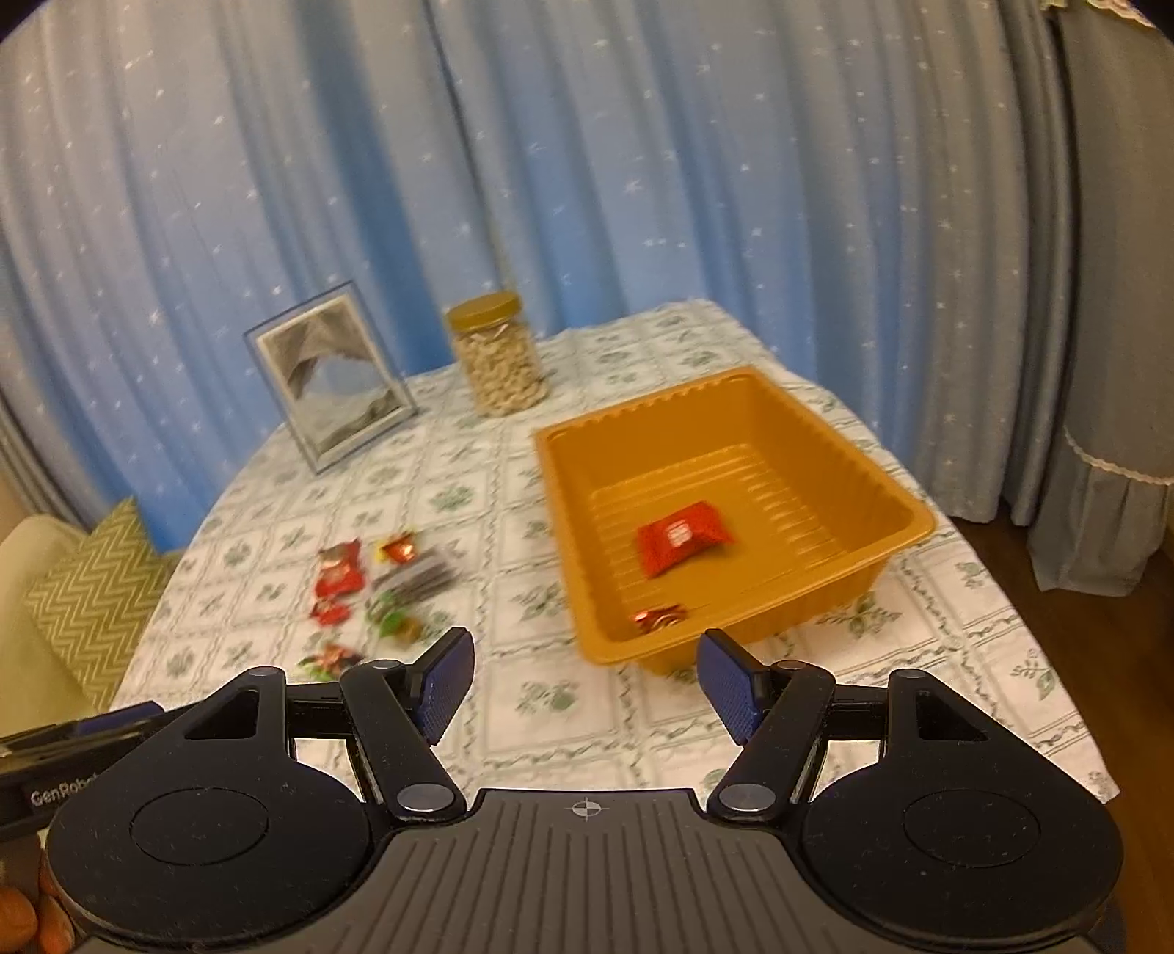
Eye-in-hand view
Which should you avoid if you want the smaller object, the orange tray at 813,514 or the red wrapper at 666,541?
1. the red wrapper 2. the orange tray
2
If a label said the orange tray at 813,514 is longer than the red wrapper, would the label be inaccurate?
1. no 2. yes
1
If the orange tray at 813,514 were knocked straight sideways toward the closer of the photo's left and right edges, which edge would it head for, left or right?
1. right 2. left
1
